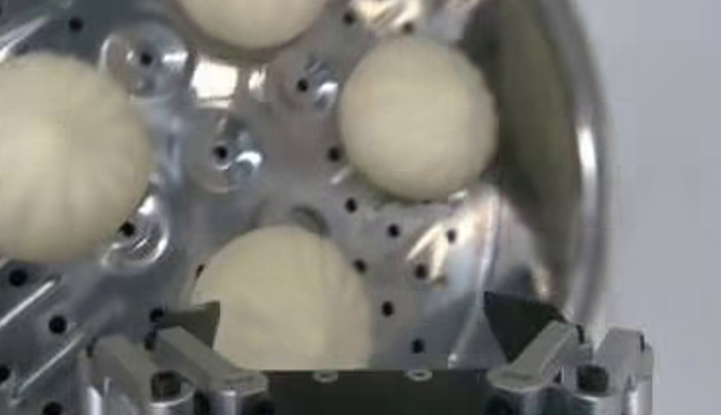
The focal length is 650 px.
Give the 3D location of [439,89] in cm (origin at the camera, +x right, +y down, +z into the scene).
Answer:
(3.2, -4.9, 26.8)

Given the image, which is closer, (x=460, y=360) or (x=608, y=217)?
(x=608, y=217)

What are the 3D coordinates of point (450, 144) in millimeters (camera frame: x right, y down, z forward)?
(37, -26, 270)

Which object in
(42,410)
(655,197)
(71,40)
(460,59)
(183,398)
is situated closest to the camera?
(183,398)

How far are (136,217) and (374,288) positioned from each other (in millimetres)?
108

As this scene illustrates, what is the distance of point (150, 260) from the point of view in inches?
10.16

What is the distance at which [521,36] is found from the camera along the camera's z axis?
0.946 feet

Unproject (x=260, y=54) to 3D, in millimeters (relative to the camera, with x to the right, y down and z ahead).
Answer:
(-46, -70, 290)

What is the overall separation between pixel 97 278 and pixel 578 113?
0.667ft

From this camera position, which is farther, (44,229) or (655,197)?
(655,197)

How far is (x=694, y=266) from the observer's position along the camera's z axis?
1.451 ft

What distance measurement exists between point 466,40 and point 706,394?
0.950 feet

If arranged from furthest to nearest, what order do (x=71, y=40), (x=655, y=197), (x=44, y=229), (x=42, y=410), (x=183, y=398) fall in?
(x=655, y=197) → (x=71, y=40) → (x=42, y=410) → (x=44, y=229) → (x=183, y=398)

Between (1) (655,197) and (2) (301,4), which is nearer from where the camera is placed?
(2) (301,4)

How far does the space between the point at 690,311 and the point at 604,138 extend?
0.225 meters

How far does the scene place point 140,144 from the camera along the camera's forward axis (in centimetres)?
22.9

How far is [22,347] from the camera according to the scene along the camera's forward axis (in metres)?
0.235

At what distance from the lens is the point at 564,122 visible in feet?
0.895

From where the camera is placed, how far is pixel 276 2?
255 mm

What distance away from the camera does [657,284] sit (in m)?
0.434

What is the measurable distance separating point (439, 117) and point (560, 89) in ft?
0.176

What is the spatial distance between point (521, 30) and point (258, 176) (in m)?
0.133

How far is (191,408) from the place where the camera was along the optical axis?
0.147m
